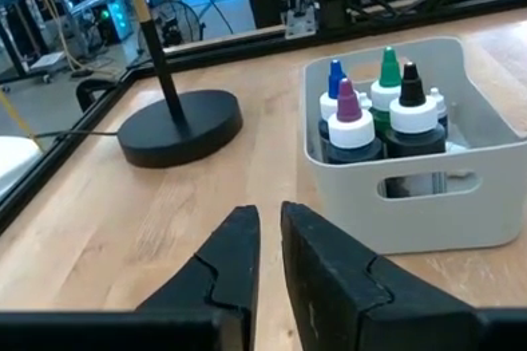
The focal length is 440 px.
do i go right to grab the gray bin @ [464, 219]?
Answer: yes
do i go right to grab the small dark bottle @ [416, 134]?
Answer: yes
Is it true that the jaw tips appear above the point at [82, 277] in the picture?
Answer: yes
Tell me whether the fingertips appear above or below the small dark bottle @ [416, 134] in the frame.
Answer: below
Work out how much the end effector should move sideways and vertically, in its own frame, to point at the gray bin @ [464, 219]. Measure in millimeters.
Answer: 137 mm to the right, 81 mm down
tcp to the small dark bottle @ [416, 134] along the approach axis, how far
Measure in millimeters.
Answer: 157 mm
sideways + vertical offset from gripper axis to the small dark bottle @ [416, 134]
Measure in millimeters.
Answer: 108 mm to the right, 34 mm down
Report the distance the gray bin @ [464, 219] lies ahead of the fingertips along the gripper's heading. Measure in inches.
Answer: 5.4 in
